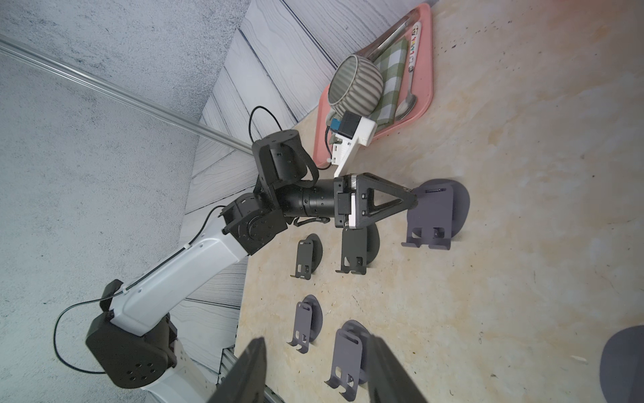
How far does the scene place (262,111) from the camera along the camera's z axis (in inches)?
28.57

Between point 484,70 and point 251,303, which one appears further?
point 251,303

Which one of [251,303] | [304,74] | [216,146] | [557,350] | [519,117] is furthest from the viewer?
[216,146]

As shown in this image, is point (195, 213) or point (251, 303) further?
point (195, 213)

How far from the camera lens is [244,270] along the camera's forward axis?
2.834 feet

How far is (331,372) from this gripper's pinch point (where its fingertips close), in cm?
34.4

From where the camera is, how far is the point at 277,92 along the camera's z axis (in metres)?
0.653

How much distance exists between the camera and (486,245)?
26.1 cm

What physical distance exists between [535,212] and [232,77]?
69.0 cm

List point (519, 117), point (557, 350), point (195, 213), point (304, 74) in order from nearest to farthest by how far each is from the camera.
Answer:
1. point (557, 350)
2. point (519, 117)
3. point (304, 74)
4. point (195, 213)

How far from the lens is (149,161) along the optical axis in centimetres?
72.3

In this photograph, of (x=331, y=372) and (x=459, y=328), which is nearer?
(x=459, y=328)

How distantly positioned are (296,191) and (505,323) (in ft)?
0.917

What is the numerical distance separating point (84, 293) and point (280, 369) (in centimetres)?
56.0

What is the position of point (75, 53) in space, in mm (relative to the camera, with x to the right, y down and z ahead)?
(-617, -383, 578)

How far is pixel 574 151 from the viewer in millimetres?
221

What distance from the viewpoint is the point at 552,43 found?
253 mm

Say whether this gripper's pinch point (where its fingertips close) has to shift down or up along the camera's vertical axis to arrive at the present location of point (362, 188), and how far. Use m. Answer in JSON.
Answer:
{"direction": "up", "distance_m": 0.080}

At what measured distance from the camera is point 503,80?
28.4 centimetres

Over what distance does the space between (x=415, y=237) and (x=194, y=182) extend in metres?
0.750

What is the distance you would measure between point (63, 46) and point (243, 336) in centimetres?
85.3

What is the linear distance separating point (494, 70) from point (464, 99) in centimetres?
4.1

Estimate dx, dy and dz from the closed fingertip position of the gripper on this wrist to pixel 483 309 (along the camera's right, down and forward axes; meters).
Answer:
(0.184, 0.048, 0.155)

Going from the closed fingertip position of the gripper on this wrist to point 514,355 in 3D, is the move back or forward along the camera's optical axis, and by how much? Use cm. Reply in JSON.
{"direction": "forward", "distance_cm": 12.8}

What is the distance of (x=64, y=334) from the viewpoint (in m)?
0.570

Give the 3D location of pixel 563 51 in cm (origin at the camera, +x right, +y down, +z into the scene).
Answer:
(26.5, -16.3, 24.4)

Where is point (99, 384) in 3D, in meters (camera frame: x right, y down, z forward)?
(-0.575, 0.417, 0.594)
